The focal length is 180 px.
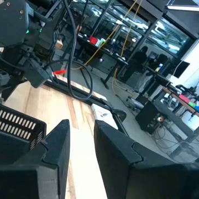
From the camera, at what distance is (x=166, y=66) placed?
13.859 ft

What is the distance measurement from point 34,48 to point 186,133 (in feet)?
10.71

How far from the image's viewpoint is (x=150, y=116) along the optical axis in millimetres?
3454

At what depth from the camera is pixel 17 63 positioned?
0.34m

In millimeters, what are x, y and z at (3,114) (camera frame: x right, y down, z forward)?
(-182, 29, 318)

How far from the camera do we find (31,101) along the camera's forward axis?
495 mm

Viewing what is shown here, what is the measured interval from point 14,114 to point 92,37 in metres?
3.94

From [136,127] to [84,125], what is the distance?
9.649ft

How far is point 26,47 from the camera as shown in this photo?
327mm

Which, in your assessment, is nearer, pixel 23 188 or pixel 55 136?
pixel 23 188

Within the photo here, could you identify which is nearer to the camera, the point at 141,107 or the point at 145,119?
the point at 145,119

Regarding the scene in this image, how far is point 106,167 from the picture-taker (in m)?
0.09

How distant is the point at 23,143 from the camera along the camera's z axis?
0.34 m

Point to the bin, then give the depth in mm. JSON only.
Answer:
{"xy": [3, 138], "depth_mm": 316}

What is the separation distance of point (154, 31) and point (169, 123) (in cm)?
242.2

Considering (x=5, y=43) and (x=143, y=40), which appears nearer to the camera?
(x=5, y=43)

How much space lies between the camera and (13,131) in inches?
13.13

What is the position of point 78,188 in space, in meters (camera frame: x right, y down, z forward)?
(-0.040, 0.169, 0.339)
